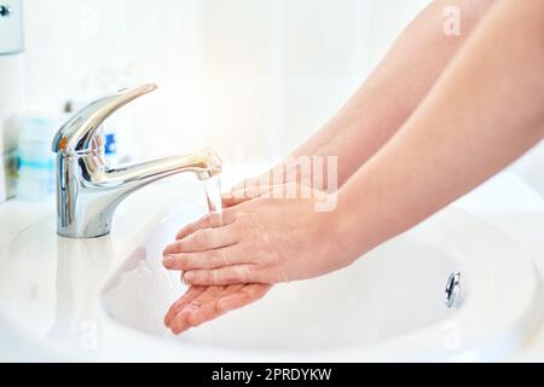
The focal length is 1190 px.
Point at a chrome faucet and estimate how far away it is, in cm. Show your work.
Location: (103, 179)
Edges: (57, 194), (210, 150)
Size in the image = √((210 − 57)² + (194 − 150)²) = 159 px
Actual size ≈ 14.1 cm
Distance = focal length × actual size / size in the image = 1190 × 14.1 / 159 = 105.5 cm
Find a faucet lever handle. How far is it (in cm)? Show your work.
Location: (93, 120)
Edges: (53, 151), (151, 84)
Size in the image = √((151 − 53)² + (151 − 84)²) = 119 px
Actual size ≈ 10.4 cm
Distance = focal length × actual size / size in the image = 1190 × 10.4 / 119 = 104.0 cm
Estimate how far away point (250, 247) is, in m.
0.98
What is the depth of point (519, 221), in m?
1.15
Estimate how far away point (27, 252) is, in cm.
102.0
